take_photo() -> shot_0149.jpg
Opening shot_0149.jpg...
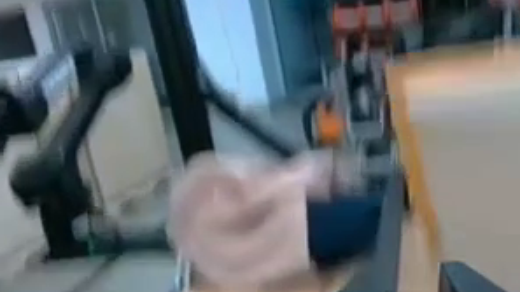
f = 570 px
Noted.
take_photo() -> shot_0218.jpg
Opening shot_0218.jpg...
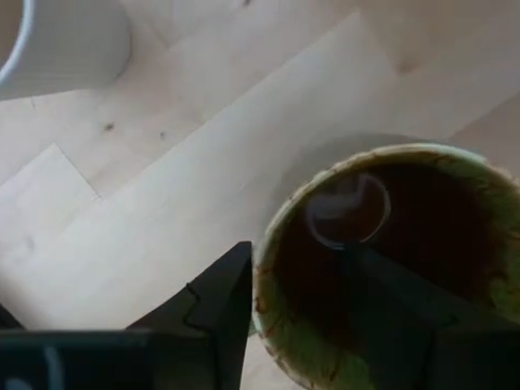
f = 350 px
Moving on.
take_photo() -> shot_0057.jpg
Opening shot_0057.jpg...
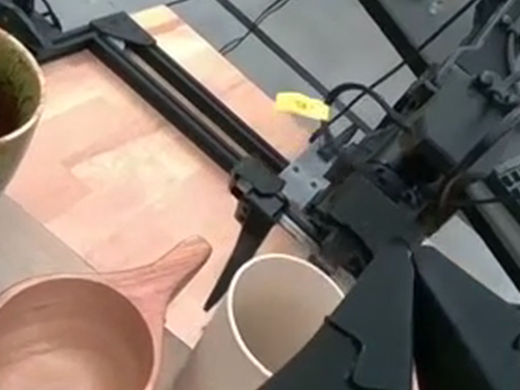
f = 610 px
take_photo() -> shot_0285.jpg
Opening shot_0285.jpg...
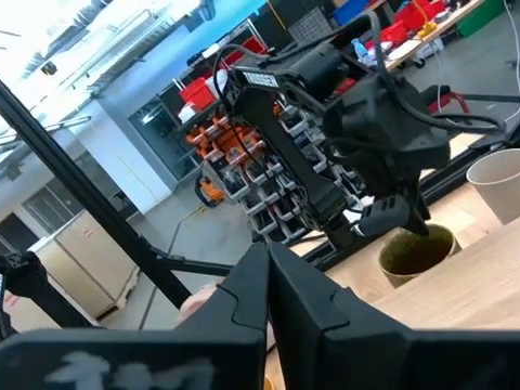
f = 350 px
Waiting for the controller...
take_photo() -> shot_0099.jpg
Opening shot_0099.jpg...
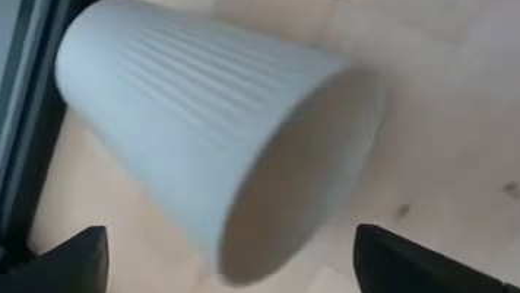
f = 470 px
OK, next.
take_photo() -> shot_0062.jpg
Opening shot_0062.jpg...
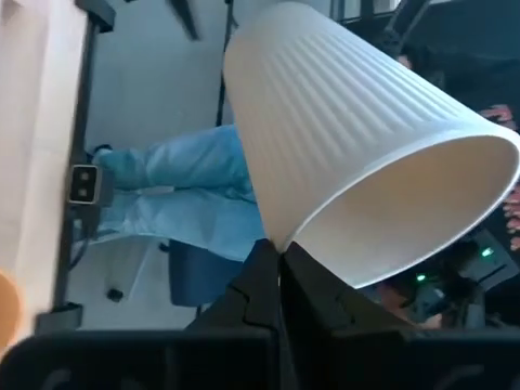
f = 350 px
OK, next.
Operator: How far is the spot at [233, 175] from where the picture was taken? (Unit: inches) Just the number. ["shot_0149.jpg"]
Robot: 27.9
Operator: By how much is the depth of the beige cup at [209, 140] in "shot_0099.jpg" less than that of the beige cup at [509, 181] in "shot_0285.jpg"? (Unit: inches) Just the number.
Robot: 15.2
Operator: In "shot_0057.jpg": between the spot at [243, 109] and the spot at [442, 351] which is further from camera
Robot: spot at [243, 109]
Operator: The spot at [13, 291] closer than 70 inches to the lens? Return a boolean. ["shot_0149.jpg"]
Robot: False
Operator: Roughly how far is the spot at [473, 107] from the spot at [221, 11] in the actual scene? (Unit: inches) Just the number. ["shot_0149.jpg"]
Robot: 209.9
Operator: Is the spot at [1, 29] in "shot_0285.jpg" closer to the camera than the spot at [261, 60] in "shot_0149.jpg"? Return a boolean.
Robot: True
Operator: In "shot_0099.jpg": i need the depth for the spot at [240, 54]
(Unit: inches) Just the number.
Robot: 5.4
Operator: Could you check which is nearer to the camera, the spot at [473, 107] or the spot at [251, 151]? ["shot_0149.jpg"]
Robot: spot at [473, 107]
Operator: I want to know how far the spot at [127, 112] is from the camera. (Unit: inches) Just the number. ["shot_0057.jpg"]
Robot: 29.8
